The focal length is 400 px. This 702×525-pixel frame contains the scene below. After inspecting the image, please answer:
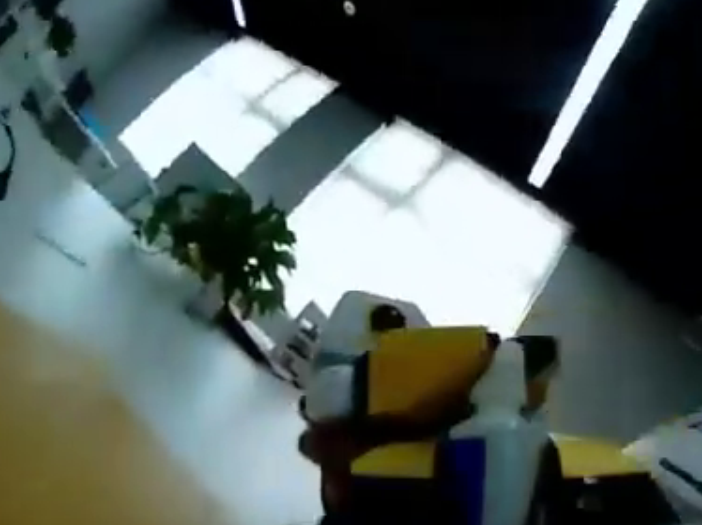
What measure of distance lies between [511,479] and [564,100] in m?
3.029

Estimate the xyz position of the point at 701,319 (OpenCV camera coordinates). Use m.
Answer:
(2.826, 0.485, 2.276)

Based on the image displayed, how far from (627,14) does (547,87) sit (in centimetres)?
133.1

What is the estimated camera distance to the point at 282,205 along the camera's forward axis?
316.8cm

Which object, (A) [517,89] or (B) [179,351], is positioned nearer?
(B) [179,351]

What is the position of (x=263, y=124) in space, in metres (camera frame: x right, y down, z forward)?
(-0.899, -1.276, 3.566)

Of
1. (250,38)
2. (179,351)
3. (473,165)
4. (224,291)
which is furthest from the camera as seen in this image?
(250,38)

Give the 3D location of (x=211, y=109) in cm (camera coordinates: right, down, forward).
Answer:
(-157.1, -154.4, 377.3)

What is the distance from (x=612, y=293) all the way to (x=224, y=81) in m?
4.370

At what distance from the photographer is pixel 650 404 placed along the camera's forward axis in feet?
6.888

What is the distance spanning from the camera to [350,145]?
3.339 meters

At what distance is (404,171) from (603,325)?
203.4 centimetres

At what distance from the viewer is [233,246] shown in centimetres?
103.0

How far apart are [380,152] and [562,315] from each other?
6.673 feet

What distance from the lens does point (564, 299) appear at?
2.583 meters

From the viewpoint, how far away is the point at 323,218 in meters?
3.157

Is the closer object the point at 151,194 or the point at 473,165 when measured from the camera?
the point at 151,194

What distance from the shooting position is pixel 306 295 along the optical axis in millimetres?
2918

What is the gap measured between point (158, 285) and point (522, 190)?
116.65 inches

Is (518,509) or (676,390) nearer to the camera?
(518,509)

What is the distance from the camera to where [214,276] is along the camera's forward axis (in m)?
1.000

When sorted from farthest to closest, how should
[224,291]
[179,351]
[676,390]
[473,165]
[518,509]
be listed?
[473,165] → [676,390] → [224,291] → [179,351] → [518,509]

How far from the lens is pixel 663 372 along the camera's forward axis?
2.172 m
